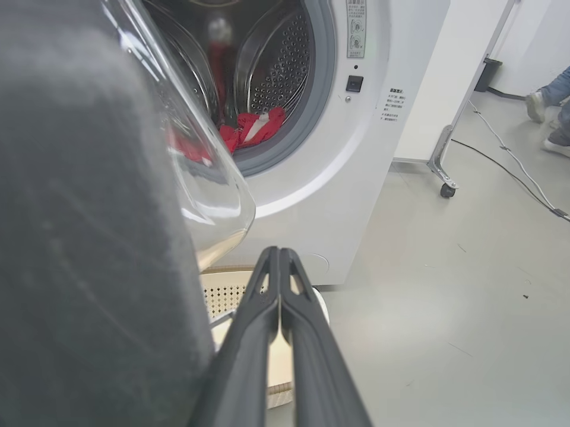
i need the depth for the surface at (563, 263)
A rough figure will do. Tell me briefly.
Answer:
The surface at (563, 263) sits about 34 in away.
From where this photo was taken, how far away is the surface at (561, 255)? A rough figure will do. Tell me briefly.
Answer:
Close to 35 in.
How far away does the surface at (423, 34) sit from the point where this was shot? A rough figure will do. Tell me briefly.
Answer:
It's roughly 14 in from the lens.
How far from the camera would you say the surface at (214, 51) is? A rough figure will do. Tell me briefly.
Answer:
Estimated at 23 in.
What's the camera depth reading for the surface at (551, 31)? A rough figure will do. Tell me briefly.
Answer:
Its depth is about 86 in.
Estimate how far the surface at (423, 34) lies from the surface at (563, 263) in the physical scene. A rough figure will do. Tell me briefly.
Answer:
Around 37 in, point to point.
Can you tell how far the surface at (564, 41) is from the camera? A rough figure will do. Tell me briefly.
Answer:
Close to 87 in.
